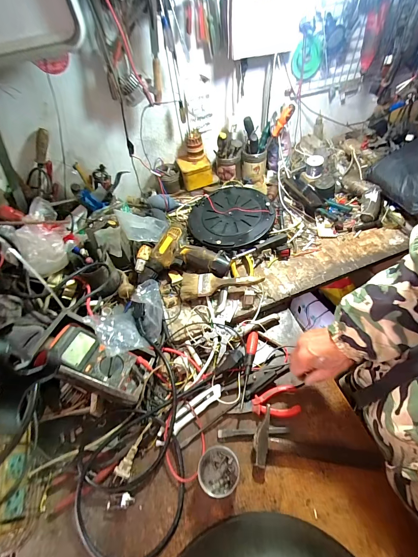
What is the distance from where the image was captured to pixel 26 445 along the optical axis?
412 millimetres

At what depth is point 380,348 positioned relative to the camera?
0.386 metres

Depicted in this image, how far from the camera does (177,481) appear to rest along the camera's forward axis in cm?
45.5

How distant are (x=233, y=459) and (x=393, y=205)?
80.9 cm

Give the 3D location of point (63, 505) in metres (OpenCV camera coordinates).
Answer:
(-0.235, 0.369, 0.442)

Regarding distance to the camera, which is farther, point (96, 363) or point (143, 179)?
point (143, 179)

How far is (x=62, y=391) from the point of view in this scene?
20.54 inches

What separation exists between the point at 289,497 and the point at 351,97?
1.230 m

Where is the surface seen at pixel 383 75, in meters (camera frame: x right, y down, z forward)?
(0.586, -0.682, 0.884)

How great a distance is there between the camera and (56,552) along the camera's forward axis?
411 mm

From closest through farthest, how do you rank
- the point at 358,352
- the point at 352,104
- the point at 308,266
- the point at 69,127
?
the point at 358,352 < the point at 308,266 < the point at 69,127 < the point at 352,104

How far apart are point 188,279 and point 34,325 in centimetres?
32.7

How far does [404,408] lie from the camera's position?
342mm

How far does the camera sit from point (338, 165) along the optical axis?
2.938 ft

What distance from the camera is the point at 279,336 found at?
0.601 m

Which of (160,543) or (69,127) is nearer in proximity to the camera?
(160,543)

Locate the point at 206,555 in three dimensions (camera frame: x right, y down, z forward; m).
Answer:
(-0.003, 0.362, 0.350)

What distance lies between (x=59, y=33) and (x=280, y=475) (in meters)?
0.979

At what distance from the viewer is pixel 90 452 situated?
482 mm

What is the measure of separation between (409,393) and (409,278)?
0.513 ft

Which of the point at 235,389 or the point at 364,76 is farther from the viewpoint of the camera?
the point at 364,76

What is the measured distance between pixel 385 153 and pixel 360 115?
0.229 m

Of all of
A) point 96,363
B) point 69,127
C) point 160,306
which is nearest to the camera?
point 96,363
